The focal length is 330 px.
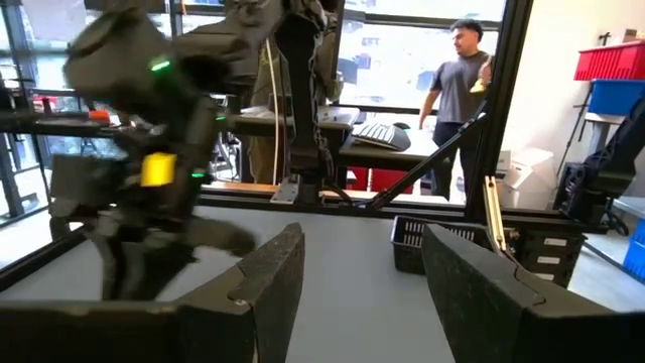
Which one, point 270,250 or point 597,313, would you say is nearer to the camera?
point 597,313

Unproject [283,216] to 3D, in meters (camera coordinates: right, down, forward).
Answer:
(-0.087, 0.066, 0.682)

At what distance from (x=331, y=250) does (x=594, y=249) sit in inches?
106.89

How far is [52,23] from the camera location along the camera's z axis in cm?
239.6

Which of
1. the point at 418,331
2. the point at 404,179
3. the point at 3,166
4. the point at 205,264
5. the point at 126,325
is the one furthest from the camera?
the point at 3,166

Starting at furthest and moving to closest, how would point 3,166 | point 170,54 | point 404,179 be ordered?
point 3,166 → point 404,179 → point 170,54

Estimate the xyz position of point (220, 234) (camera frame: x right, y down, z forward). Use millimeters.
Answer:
(-72, 34, 224)

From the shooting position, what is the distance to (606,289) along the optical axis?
1.880 meters

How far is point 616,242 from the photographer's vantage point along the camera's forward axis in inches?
96.61

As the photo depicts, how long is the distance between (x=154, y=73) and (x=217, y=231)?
118mm

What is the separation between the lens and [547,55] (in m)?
2.865

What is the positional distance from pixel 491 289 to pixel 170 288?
45.6 cm

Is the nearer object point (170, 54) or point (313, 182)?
point (170, 54)

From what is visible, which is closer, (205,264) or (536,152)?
(205,264)

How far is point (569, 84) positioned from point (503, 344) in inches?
145.52

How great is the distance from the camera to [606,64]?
6.746 ft

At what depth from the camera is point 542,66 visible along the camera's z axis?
2.895m

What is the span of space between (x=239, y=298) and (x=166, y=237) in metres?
0.210

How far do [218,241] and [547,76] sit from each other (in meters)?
3.551

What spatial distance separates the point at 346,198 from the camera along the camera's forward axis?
733 mm

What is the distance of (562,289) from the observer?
0.062m

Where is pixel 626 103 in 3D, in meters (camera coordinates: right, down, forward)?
(1.806, -0.489, 1.940)

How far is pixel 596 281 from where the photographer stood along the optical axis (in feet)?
6.428
